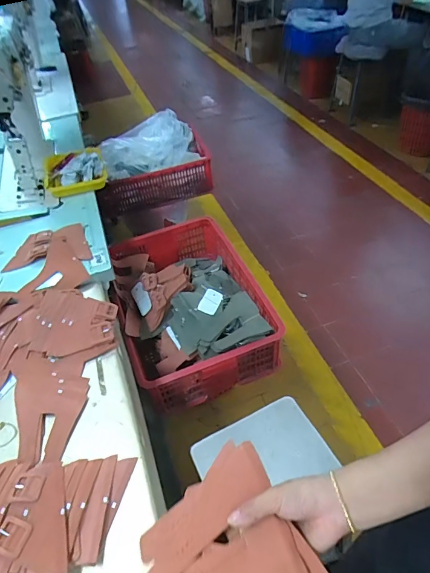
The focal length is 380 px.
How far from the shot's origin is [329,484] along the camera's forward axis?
40.9 cm

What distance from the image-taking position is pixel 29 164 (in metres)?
1.175

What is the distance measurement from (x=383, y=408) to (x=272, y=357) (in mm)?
621

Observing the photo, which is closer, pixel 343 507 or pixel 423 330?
pixel 343 507

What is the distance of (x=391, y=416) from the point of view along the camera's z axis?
140.5 centimetres

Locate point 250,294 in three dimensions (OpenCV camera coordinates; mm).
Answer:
(106, 26, 1152)

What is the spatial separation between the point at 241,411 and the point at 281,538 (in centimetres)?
108.5

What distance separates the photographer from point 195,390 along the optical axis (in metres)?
1.076

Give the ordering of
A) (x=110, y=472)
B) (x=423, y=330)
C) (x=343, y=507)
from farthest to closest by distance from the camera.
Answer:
(x=423, y=330), (x=110, y=472), (x=343, y=507)

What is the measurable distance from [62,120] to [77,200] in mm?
591

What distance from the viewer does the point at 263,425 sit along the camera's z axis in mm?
882

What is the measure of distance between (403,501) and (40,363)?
27.33 inches

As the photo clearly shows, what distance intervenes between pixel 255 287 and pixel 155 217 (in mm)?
844

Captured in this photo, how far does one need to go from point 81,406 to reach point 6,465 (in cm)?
15.1

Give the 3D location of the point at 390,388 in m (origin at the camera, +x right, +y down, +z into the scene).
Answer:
(0.687, 0.399, 1.485)

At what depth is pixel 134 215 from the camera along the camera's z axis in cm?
181.7

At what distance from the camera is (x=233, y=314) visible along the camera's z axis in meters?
1.071

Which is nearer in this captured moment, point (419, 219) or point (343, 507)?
point (343, 507)

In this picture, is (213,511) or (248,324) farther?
(248,324)

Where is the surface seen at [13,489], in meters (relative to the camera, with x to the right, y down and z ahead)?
(-0.325, 0.327, 0.614)

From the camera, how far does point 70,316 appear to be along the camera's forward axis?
0.844 m

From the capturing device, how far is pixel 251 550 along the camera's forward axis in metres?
0.395

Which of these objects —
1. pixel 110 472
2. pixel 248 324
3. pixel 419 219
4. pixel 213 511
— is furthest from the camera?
pixel 419 219
